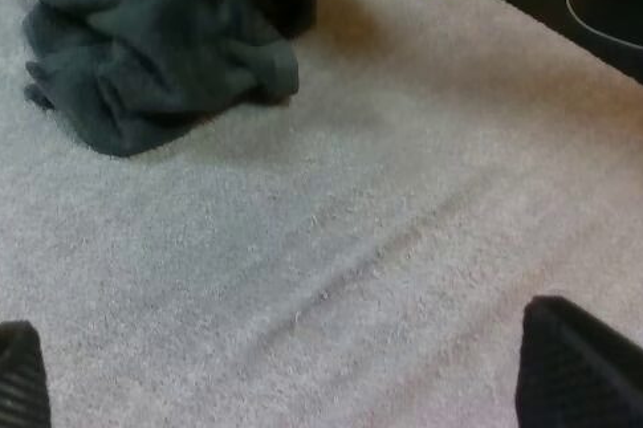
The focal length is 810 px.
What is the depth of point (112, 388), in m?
0.38
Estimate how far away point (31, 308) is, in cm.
40.1
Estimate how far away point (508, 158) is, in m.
0.54
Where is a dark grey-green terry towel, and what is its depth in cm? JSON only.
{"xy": [147, 51], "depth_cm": 52.6}
